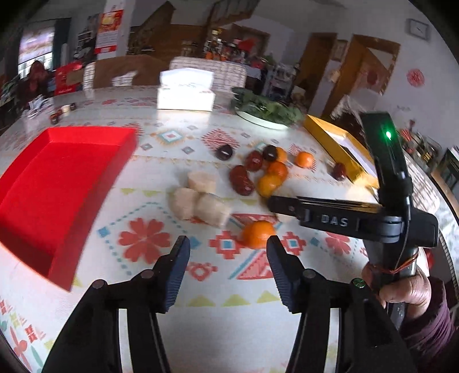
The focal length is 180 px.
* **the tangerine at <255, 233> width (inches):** 1.3
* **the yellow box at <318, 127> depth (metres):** 0.459
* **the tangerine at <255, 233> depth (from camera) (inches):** 6.4
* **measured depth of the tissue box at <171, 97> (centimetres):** 35.8
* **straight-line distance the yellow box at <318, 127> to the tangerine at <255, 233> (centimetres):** 45.3
